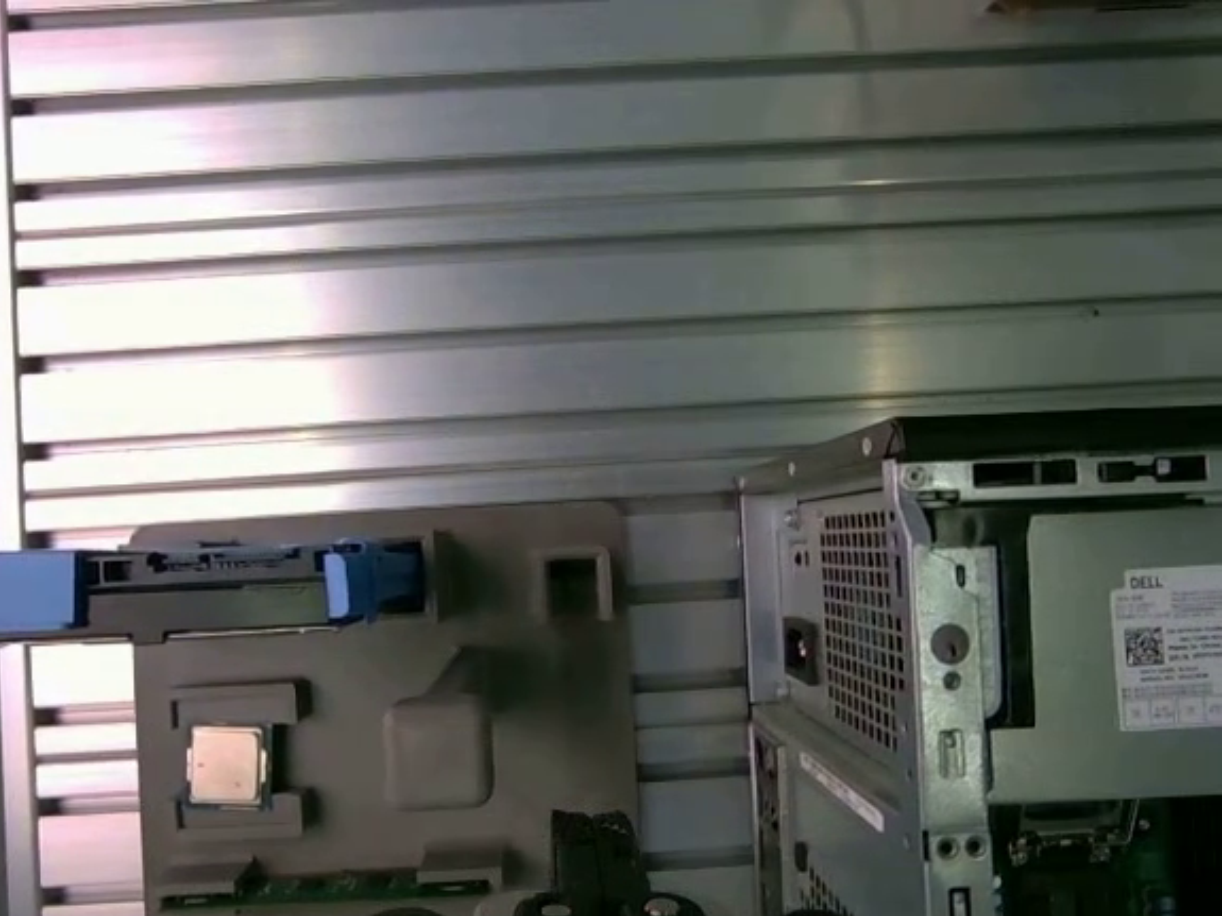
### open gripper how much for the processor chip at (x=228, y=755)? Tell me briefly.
1.3 inches, roughly.

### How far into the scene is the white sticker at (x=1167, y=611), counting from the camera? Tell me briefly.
Estimated at 8.6 inches.

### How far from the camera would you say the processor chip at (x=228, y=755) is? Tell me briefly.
About 13.9 inches.

